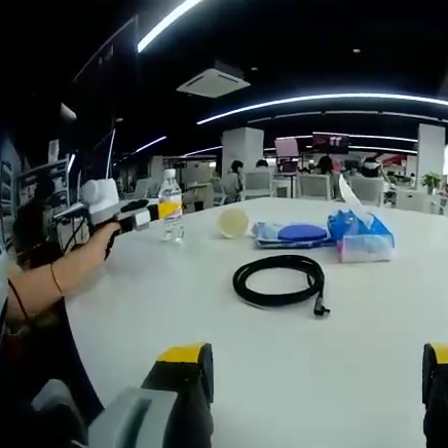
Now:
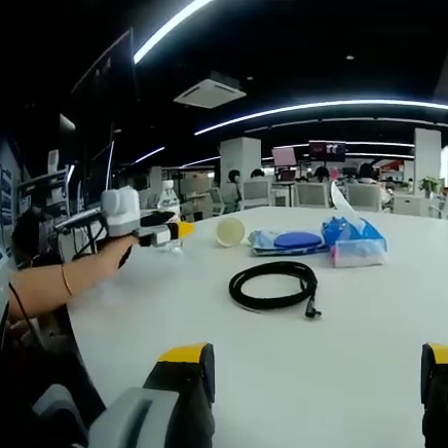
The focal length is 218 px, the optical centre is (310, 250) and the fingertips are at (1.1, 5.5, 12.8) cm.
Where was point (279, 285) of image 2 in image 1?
[285, 280]
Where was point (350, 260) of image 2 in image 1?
[357, 255]
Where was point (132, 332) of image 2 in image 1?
[130, 327]
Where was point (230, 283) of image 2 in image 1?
[234, 276]
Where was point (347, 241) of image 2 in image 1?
[355, 236]
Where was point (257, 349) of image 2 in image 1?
[263, 348]
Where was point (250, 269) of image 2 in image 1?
[254, 262]
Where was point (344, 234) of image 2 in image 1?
[352, 229]
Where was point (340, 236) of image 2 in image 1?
[348, 231]
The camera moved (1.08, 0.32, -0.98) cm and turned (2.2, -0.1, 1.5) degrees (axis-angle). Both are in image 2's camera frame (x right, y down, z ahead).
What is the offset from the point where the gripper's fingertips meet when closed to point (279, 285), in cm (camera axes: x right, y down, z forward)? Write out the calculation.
In image 1: (285, 280)
Lens distortion: small
With the camera's turn undone = (285, 280) rotated by (-2.2, 0.1, -1.5) degrees = (286, 289)
Shift in x = 286 - 279 = 7 px, too small to triangulate
Depth: about 31.9 cm
Right of the camera = (x - centre x) * depth / focal length = (279 - 310) * 31.9 / 218 = -4.5 cm
Down from the camera = (y - centre y) * depth / focal length = (285 - 250) * 31.9 / 218 = 5.1 cm
From the fingertips = (right, down, depth) - fingertips = (-4.5, 5.1, 31.9) - (1.1, 5.5, 12.8) = (-5.6, -0.4, 19.1) cm
Between the fingers? no
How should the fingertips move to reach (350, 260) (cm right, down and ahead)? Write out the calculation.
In image 1: (357, 255)
Lens distortion: small
With the camera's turn undone = (357, 255) rotated by (-2.2, 0.1, -1.5) degrees = (358, 262)
Shift in x = 358 - 350 = 8 px, too small to triangulate
Depth: about 37.6 cm
Right of the camera = (x - centre x) * depth / focal length = (350 - 310) * 37.6 / 218 = 6.9 cm
Down from the camera = (y - centre y) * depth / focal length = (260 - 250) * 37.6 / 218 = 1.7 cm
From the fingertips = (right, down, depth) - fingertips = (6.9, 1.7, 37.6) - (1.1, 5.5, 12.8) = (5.8, -3.8, 24.8) cm
Between the fingers? no
